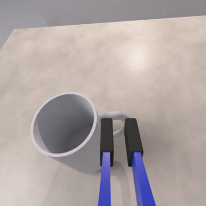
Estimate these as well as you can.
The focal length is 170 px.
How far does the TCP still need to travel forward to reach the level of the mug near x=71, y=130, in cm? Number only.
9.8
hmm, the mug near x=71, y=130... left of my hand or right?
left
